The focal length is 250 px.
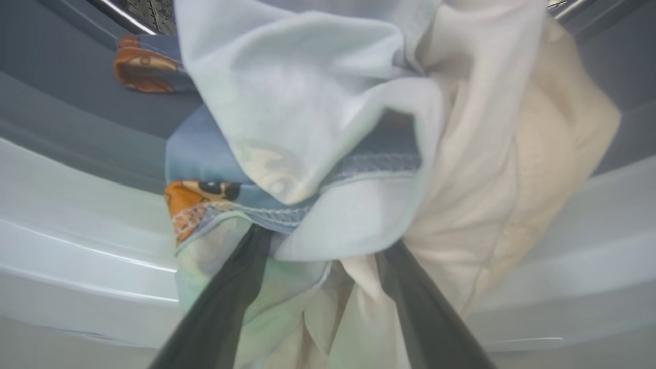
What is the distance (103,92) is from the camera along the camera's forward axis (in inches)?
3.39

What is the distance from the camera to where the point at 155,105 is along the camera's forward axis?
0.319 ft

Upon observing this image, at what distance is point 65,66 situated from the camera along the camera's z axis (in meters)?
0.08

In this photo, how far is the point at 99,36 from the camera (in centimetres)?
10.0

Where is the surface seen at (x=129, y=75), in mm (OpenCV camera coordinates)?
(-74, -38, 92)

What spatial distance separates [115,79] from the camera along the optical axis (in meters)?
0.09

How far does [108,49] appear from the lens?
99 millimetres

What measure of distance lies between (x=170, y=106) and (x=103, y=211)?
51mm

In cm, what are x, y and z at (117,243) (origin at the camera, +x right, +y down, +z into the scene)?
(-9.8, 3.2, 11.5)

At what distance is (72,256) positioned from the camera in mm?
114

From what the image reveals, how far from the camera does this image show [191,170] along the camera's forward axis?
86 mm

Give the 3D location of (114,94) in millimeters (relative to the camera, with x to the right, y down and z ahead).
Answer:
(-76, -30, 88)

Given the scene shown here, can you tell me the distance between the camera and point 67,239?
111mm
